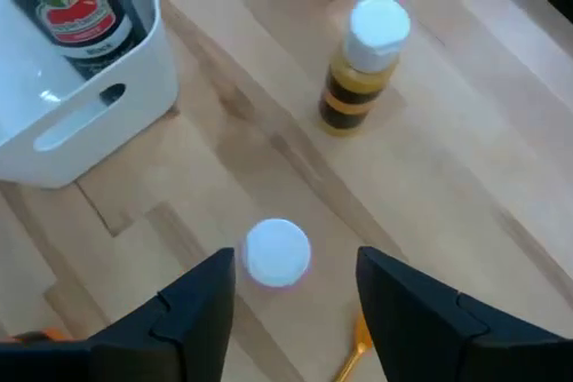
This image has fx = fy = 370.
(1) Relative to my fingertips, how far to the side is the pink bottle at (277, 251)?
Solution: left 0.007 m
(2) Suppose you drive the end effector forward by 0.07 m. Would you still come up short of the pink bottle at (277, 251)?
A. Yes
B. No
Solution: B.
